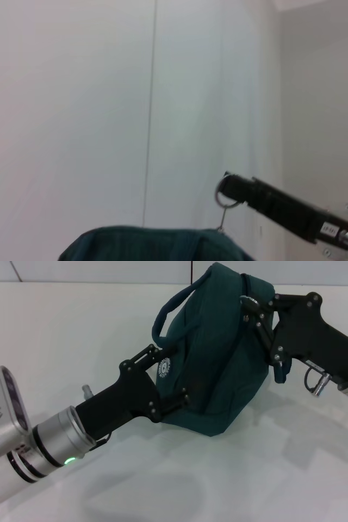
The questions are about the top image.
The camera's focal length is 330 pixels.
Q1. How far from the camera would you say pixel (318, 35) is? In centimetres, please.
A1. 150.1 cm

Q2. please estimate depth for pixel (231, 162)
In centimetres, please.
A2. 101.0 cm

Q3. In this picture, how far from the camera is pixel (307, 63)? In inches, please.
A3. 59.2 in

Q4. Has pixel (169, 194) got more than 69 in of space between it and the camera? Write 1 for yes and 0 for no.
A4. 0

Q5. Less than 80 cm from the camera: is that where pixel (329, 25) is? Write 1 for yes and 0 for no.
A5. 0

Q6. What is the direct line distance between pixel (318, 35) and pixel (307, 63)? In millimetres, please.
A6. 132 mm

